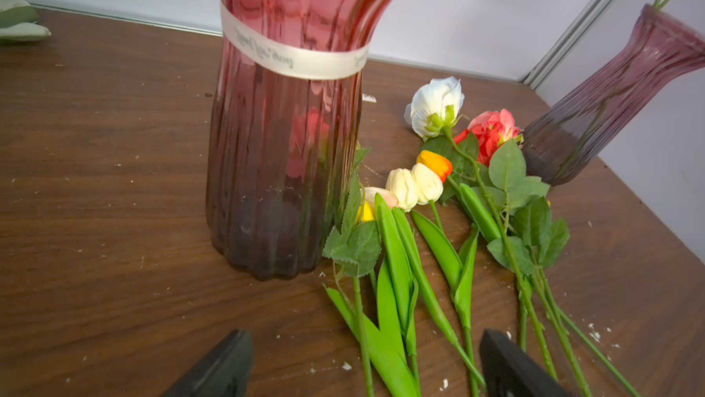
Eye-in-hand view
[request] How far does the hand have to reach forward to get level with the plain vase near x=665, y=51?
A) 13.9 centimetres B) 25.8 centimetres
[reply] B
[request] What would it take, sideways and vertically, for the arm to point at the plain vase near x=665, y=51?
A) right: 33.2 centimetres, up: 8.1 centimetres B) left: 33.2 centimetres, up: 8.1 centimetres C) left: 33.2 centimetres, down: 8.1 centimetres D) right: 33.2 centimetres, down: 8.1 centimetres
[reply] A
